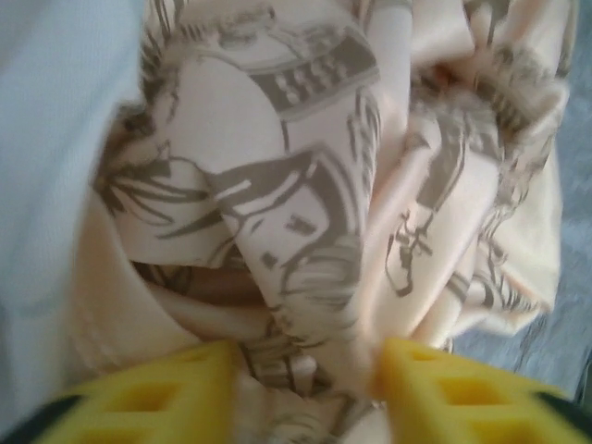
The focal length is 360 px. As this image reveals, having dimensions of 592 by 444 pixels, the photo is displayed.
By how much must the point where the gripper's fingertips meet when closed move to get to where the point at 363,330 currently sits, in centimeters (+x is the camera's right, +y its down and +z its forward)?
(1.5, -0.7, 0.1)

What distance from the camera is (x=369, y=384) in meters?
0.096

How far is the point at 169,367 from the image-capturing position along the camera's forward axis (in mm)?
74

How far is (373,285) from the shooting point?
0.323 feet

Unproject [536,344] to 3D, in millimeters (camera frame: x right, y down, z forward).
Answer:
(169, 88, 258)

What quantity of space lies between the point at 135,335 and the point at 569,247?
0.354 metres

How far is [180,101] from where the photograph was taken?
88 millimetres

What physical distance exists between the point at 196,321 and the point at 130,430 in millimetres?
39

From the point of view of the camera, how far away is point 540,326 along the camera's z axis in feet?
0.867

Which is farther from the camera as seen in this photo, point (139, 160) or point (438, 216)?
point (438, 216)

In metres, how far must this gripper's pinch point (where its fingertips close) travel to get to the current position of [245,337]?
0.017

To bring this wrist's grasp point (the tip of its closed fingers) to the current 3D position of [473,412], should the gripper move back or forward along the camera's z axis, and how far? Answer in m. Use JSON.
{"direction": "back", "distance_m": 0.035}

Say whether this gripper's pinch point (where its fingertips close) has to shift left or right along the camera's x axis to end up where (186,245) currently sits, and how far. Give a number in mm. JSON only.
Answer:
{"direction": "left", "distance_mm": 30}

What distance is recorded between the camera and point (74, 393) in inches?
2.55

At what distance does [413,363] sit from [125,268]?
0.069 metres

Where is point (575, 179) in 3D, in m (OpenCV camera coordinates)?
(0.258, -0.040, 0.336)

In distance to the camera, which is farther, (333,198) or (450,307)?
(450,307)

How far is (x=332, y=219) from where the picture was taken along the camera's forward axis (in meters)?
0.086

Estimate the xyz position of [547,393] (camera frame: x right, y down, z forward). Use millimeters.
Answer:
(43, 30, 63)

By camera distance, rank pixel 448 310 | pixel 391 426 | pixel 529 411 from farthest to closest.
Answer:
pixel 448 310 → pixel 391 426 → pixel 529 411

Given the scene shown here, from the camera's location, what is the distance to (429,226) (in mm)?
111

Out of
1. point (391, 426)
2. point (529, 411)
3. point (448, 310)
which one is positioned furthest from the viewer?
point (448, 310)

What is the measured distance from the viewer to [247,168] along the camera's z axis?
0.087 metres

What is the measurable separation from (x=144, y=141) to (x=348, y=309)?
0.064 m

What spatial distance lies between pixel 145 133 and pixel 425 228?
8.2cm

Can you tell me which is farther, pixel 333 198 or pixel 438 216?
pixel 438 216
